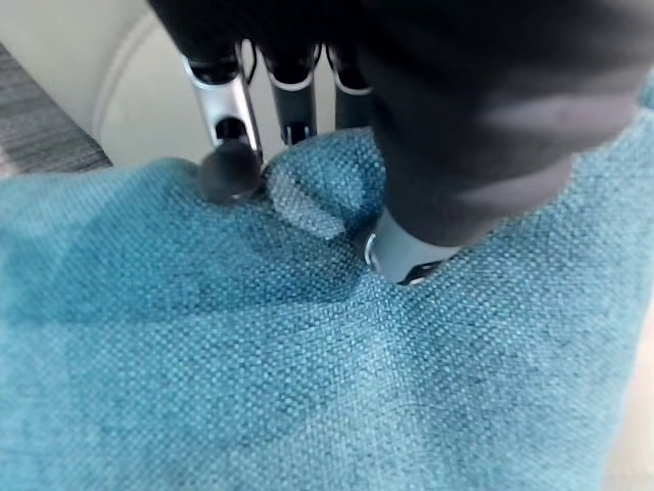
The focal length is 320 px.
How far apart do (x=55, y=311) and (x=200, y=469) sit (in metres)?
0.076

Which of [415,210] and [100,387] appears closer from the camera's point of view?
[415,210]

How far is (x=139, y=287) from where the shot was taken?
0.381 feet

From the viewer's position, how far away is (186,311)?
11.5 centimetres

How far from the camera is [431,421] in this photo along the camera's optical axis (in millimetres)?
111

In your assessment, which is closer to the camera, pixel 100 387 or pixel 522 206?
pixel 522 206

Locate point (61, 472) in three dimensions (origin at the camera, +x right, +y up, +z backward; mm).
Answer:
(-95, -72, -110)

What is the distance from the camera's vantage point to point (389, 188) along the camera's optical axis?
2.93 inches

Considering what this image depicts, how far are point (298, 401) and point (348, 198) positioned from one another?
0.072 metres

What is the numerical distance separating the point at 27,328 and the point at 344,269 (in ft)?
0.383

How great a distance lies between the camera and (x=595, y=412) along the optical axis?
11.5 cm

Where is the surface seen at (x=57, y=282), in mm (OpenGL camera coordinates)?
(-97, -7, -113)

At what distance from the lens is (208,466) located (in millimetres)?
108

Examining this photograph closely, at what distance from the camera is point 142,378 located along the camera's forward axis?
112 millimetres

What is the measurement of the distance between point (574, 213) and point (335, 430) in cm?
11.3

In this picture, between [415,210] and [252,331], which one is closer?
[415,210]

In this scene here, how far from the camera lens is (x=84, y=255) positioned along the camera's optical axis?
0.113m

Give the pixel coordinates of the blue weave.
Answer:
(257,358)
